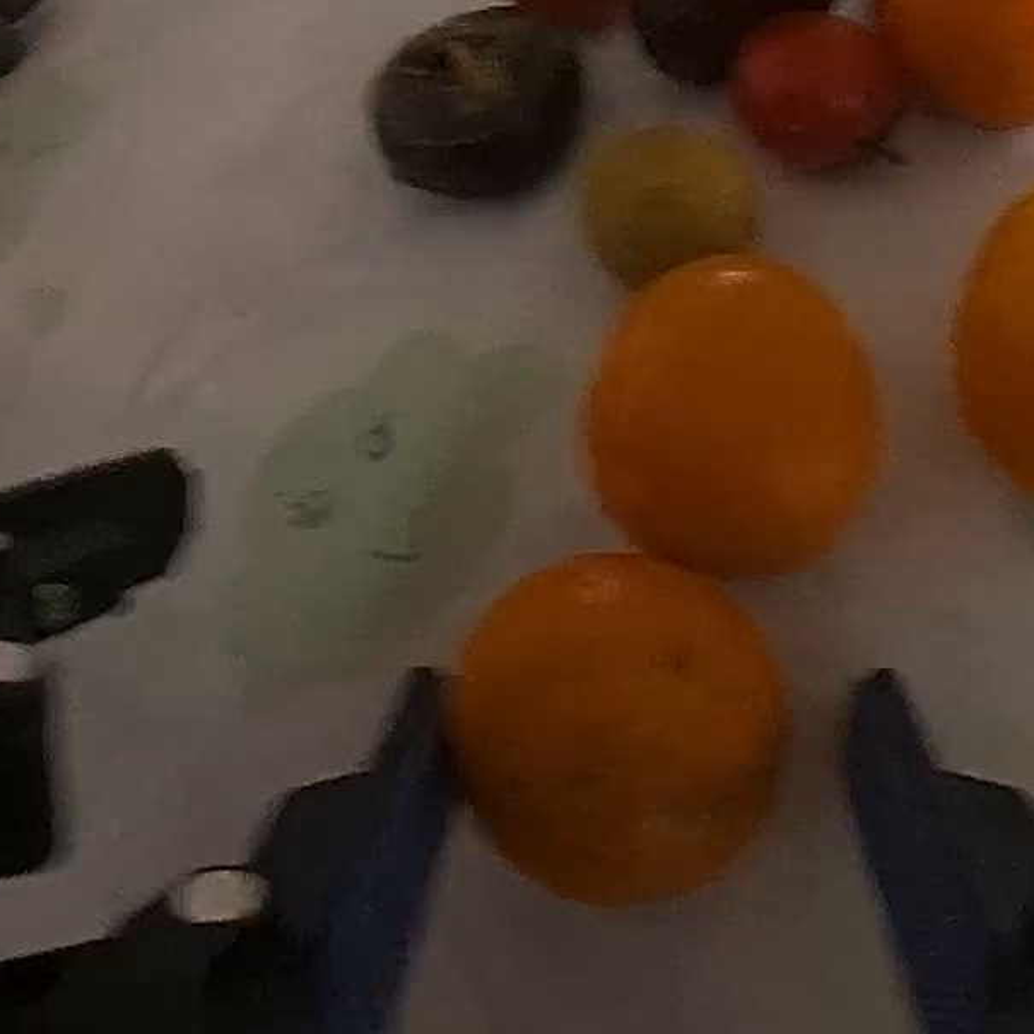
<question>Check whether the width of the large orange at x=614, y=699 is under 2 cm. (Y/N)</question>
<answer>N</answer>
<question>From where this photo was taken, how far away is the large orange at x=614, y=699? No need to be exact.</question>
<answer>approx. 11 cm</answer>
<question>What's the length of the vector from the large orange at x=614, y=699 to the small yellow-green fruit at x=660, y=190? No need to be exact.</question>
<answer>approx. 8 cm</answer>
